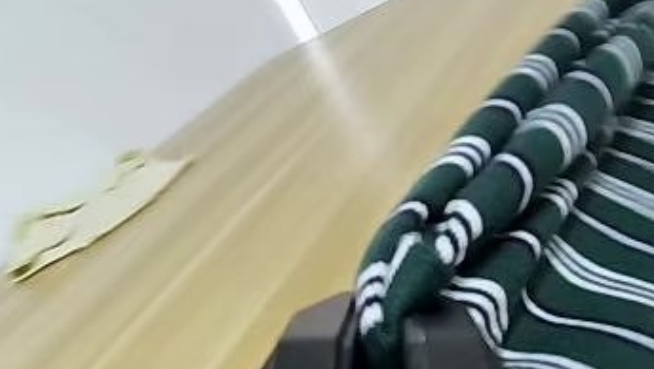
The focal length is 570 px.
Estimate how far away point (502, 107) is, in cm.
14.0
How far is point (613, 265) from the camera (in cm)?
15.9
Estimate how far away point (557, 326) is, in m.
0.15
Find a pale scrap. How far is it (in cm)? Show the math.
Location: (101, 212)
Edges: (7, 263), (171, 159)
Span in the image = √((171 − 7)² + (263 − 159)²) = 194 px
Physical span ≈ 21.9 cm
Distance = focal length × physical span ÷ span in the image = 570 × 21.9 ÷ 194 = 64.3 cm
